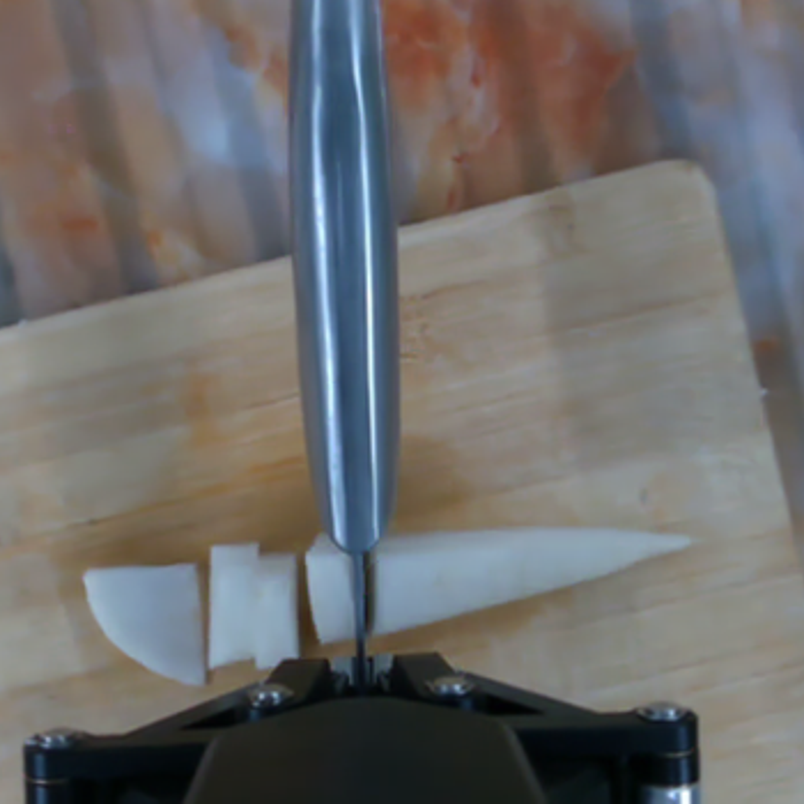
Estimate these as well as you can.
Input: If the rule is 'grab the grey handle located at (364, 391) unless it is closer to the camera than the white radish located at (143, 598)', should the grey handle be grabbed?
Output: no
Input: Someone facing the camera is told to glance toward the white radish. With 12 o'clock straight ahead, should they glance nearer 3 o'clock or 9 o'clock?
Output: 3 o'clock
Input: If the grey handle were knocked directly away from the white radish, would it slide toward the left or right edge of the picture?
Output: right
Input: Treated as a south-up map, would the grey handle lie to the south of the white radish?
Output: yes
